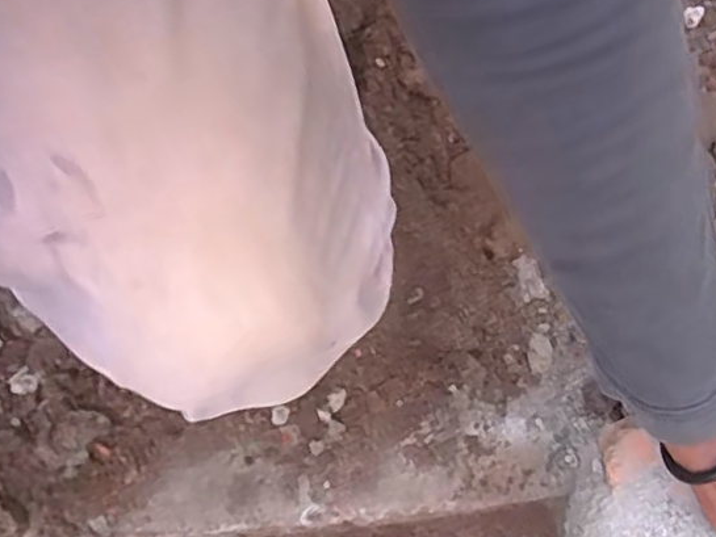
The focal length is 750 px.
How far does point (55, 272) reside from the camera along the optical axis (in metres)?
0.330

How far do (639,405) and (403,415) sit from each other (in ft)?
0.941

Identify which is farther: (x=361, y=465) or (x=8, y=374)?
(x=8, y=374)

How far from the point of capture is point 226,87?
321mm

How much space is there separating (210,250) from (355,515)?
30.6cm

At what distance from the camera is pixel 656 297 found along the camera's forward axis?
258 millimetres

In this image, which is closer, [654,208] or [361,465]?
[654,208]

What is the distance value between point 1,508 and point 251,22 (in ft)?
1.433

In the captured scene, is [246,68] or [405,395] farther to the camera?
[405,395]

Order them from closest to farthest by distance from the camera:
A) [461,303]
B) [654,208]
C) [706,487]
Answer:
[654,208], [706,487], [461,303]

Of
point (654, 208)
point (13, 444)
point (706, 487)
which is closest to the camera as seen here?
point (654, 208)

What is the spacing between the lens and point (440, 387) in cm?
56.2

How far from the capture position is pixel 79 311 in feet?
1.111

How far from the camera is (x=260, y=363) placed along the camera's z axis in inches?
12.89

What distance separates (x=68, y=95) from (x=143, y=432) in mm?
341

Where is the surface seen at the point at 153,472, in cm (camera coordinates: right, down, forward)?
(-14.5, 15.3, 58.7)

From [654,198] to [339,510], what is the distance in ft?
1.263

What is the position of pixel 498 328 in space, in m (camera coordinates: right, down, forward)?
(0.106, 0.046, 0.545)

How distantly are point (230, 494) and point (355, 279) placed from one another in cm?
28.9

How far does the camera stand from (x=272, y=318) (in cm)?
31.8

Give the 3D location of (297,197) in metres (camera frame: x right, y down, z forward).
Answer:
(-0.022, -0.029, 0.328)

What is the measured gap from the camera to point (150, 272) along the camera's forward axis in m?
0.315

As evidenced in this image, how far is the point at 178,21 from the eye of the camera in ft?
1.059
